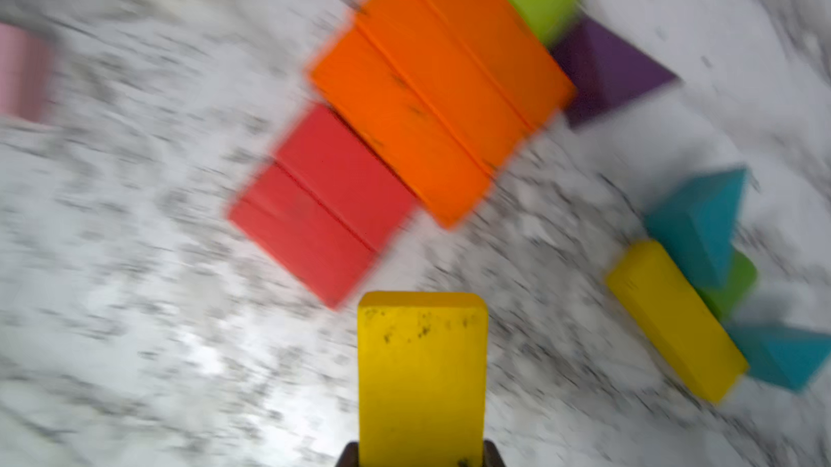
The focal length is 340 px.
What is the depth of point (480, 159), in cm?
15.7
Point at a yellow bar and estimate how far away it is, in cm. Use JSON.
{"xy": [420, 378], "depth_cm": 7.7}
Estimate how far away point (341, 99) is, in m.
0.145
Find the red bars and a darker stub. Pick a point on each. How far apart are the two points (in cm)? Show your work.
Red bars: at (324, 200), depth ≈ 14.5 cm
Darker stub: at (733, 287), depth ≈ 18.5 cm
Difference across the image ≈ 21.3 cm
Depth difference = 18.5 - 14.5 = 4.0 cm
Total distance = sqrt(difference across the image^2 + depth difference^2) = sqrt(21.3^2 + 4.0^2) = 21.7 cm
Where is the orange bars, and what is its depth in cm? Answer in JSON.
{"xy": [439, 95], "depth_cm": 15.2}
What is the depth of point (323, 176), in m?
0.145
